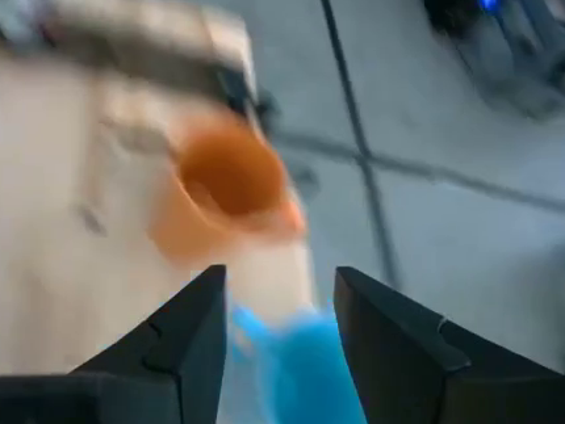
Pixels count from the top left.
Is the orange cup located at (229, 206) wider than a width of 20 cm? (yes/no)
No
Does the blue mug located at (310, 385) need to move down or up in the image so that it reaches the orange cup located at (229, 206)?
Up
